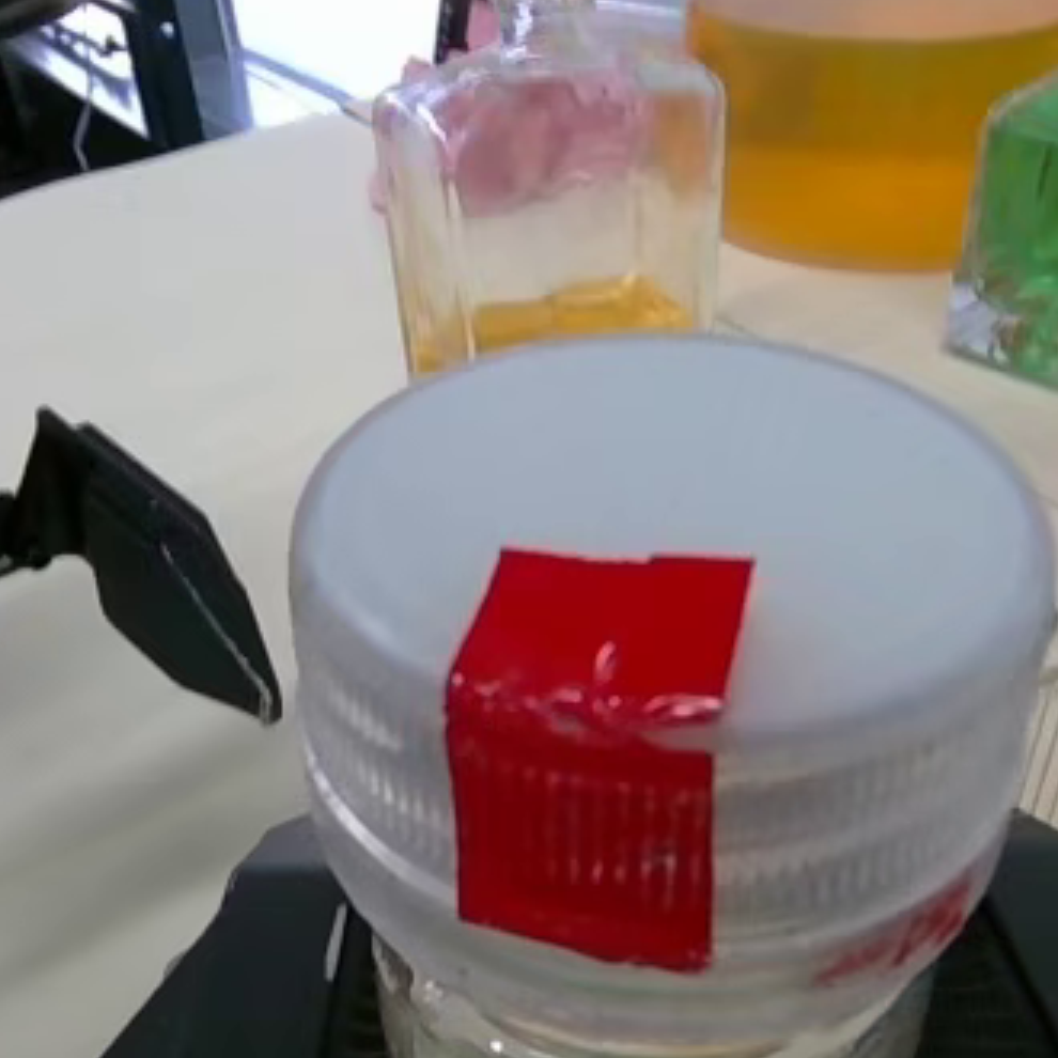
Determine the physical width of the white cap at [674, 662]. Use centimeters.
3 cm
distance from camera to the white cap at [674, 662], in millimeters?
54 mm
